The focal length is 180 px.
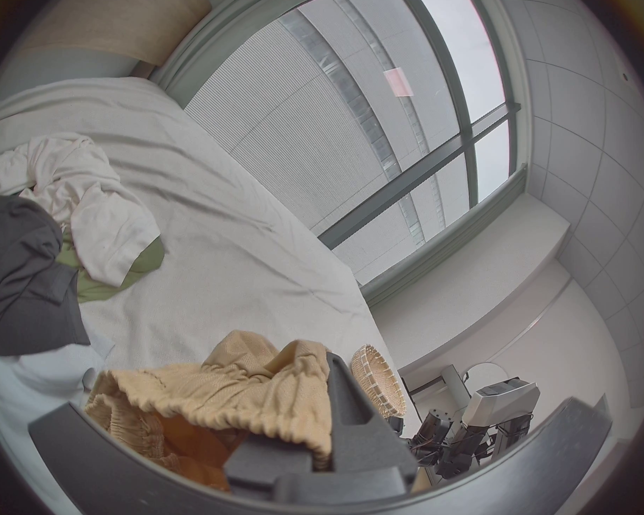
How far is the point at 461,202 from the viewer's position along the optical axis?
1.636 meters

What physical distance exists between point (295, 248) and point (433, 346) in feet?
5.645

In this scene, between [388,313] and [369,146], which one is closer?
[369,146]

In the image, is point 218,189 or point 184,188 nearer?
point 184,188

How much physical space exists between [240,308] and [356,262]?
1432mm

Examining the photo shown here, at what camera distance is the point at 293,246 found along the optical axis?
2.629 ft

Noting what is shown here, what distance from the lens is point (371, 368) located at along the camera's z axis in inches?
25.12

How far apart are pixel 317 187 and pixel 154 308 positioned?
1.224 meters

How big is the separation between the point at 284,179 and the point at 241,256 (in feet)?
2.874

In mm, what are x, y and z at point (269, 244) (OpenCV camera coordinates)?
(-181, -45, 613)

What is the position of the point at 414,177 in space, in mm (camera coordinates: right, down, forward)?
(731, -630, 1279)

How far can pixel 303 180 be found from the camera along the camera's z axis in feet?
3.896

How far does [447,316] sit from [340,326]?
5.189 ft

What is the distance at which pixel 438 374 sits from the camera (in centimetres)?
182.0

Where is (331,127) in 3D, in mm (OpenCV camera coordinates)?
(66, -821, 1007)

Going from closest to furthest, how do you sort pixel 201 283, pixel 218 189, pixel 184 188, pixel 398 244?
1. pixel 201 283
2. pixel 184 188
3. pixel 218 189
4. pixel 398 244

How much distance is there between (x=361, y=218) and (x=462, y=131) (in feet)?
4.154

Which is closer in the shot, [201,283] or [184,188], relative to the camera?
[201,283]

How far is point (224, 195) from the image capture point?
534 millimetres

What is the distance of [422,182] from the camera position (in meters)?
1.284

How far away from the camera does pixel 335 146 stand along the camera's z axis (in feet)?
3.589

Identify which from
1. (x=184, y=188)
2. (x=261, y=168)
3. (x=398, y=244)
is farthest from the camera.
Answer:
(x=398, y=244)

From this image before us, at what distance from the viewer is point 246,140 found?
35.70 inches
